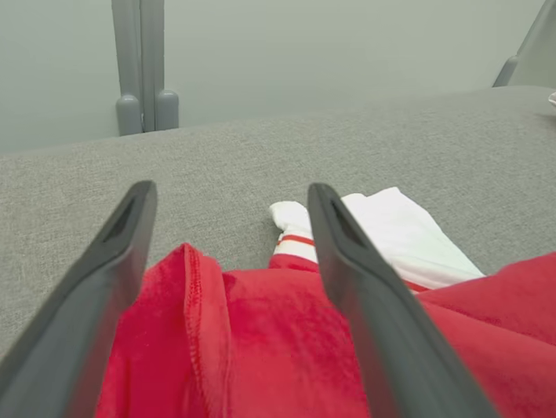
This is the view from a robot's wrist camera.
Depth ordering question: the surface at <353, 295> in front of the surface at <303, 39> relative to the camera? Reply YES or NO.
=> YES
Does the surface at <78, 187> lie beyond 4.2 in of the camera? Reply YES or NO.
=> YES
Depth-wise, how much farther is the surface at <416, 63> than the surface at <154, 22>?
=> The gap is 13.9 in.
Work out how far the surface at <199, 129> is from the camera's viewpoint.
=> That's 13.8 in.
Say the depth of the surface at <245, 210>.
=> It's roughly 10.6 in from the lens.
